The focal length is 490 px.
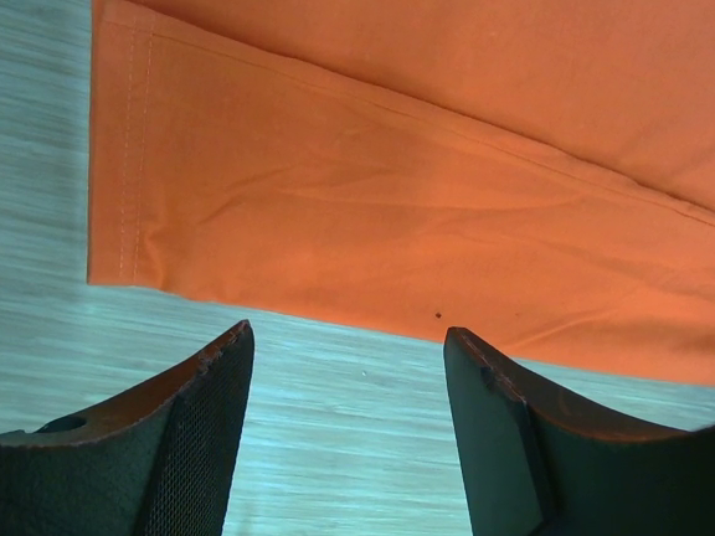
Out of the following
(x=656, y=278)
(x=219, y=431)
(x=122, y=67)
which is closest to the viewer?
(x=219, y=431)

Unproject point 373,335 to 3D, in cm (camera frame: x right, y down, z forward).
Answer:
(0.8, 3.5, 25.2)

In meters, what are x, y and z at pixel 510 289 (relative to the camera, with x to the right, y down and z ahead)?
(0.079, 0.011, 0.250)

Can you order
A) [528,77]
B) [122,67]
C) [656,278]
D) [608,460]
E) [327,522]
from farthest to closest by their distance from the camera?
[327,522] > [656,278] > [528,77] > [122,67] > [608,460]

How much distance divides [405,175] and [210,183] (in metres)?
0.09

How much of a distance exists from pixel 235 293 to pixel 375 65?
11.9cm

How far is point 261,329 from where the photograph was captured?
24.2 centimetres

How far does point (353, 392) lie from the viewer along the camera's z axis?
0.869ft

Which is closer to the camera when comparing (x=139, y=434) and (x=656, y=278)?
(x=139, y=434)

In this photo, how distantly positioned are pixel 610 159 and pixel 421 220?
0.10 meters

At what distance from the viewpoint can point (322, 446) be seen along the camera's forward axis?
27.7 centimetres

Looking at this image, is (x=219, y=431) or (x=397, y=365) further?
(x=397, y=365)

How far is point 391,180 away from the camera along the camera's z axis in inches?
8.66

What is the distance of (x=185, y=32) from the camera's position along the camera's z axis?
185 millimetres

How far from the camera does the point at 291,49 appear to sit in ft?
0.64

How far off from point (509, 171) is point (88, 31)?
0.595ft

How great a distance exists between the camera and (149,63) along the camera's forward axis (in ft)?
0.62

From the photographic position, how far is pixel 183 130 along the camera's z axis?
20.0 cm

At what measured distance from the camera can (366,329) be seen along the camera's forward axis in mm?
250

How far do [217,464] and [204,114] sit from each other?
0.14 meters

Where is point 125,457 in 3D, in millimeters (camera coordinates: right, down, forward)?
(-32, 26, 67)

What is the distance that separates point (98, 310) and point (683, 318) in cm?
31.0

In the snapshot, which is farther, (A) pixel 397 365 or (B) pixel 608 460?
(A) pixel 397 365
